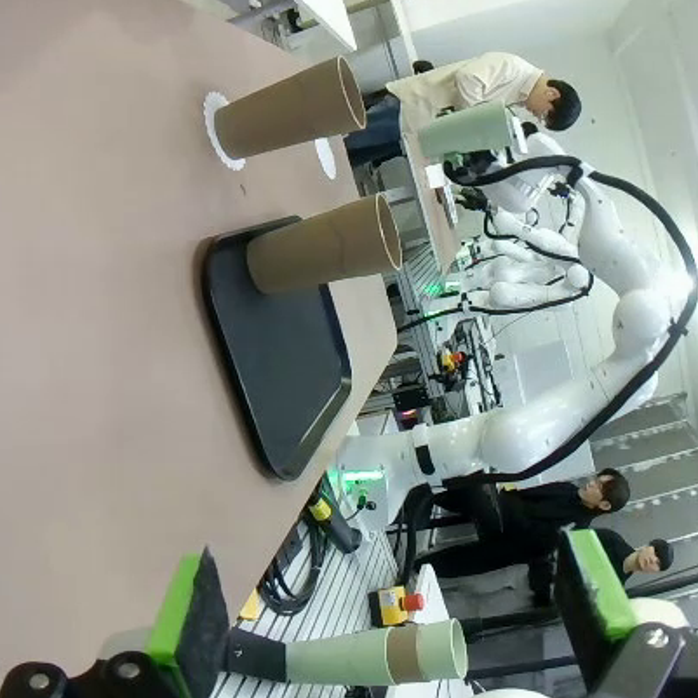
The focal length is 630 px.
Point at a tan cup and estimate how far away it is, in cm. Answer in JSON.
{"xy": [315, 105], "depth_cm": 63.2}
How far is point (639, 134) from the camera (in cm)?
529.9
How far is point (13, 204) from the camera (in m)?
0.347
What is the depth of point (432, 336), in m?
2.598
